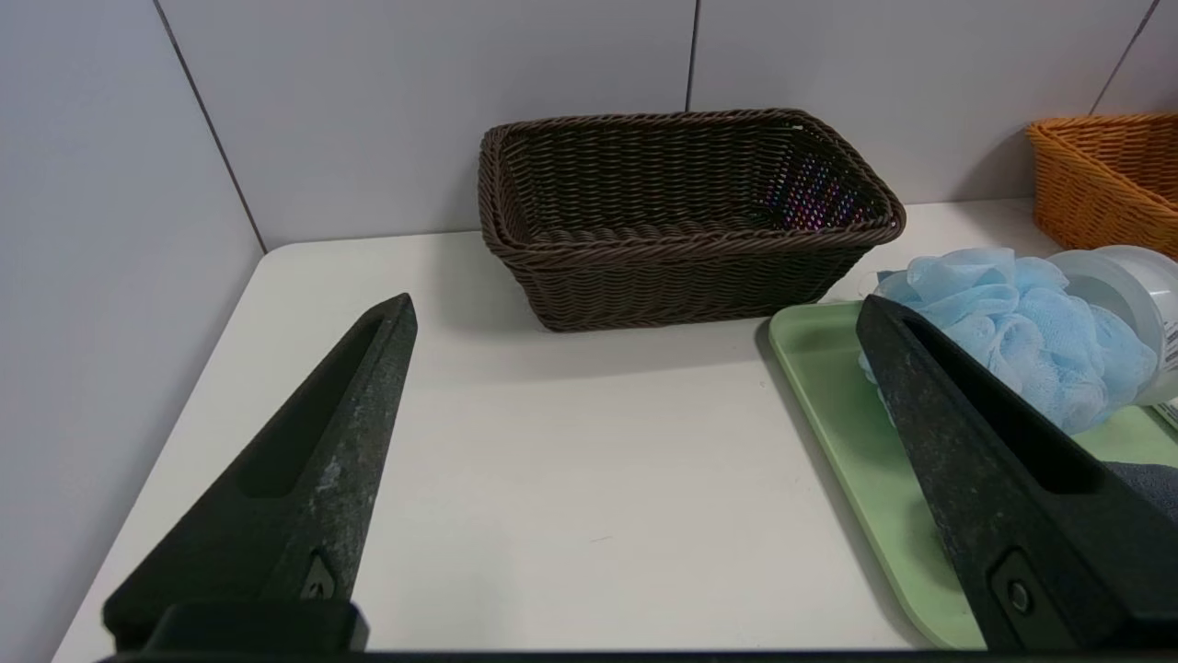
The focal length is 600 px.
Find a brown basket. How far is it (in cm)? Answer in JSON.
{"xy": [686, 215], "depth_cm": 57.4}
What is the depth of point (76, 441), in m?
0.34
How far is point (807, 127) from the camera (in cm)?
51.5
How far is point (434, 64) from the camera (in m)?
0.48
